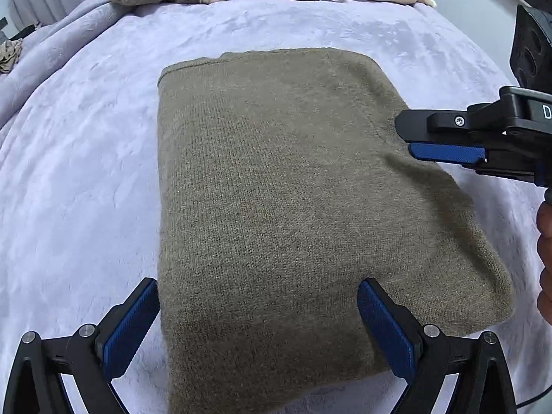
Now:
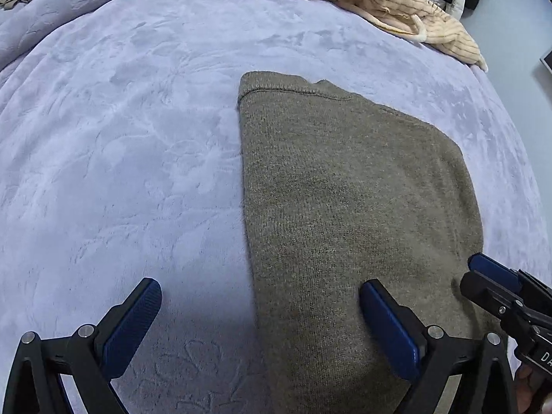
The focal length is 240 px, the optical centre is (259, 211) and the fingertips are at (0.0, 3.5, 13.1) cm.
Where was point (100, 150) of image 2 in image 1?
[75, 150]
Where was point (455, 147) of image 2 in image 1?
[358, 55]
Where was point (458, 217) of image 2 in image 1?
[372, 107]
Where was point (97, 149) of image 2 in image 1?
[73, 150]
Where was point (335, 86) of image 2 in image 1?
[232, 53]
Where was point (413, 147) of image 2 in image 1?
[300, 67]
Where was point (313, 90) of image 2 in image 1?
[208, 61]
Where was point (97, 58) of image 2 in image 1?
[68, 97]
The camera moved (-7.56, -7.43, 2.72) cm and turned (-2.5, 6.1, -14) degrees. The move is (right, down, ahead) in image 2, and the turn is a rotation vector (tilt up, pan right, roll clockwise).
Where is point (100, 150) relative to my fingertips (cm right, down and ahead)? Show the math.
Same point in image 1: (75, 150)
Lens distortion: too large to triangulate
Estimated depth ≈ 13.9 cm
Right of the camera ≈ -11.2 cm
Down from the camera ≈ -4.3 cm
Offset = (right, down, depth) - fingertips = (-11.2, -4.3, 13.9) - (0.0, 3.5, 13.1) = (-11.2, -7.8, 0.8) cm
Would the fingertips close on that exact spot? no
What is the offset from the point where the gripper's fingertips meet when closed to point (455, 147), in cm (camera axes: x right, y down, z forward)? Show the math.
Same point in image 1: (358, 55)
Lens distortion: too large to triangulate
Estimated depth ≈ 16.1 cm
Right of the camera ≈ 18.3 cm
Down from the camera ≈ -6.0 cm
Offset = (right, down, depth) - fingertips = (18.3, -6.0, 16.1) - (0.0, 3.5, 13.1) = (18.3, -9.5, 3.0) cm
Would the fingertips close on that exact spot? no
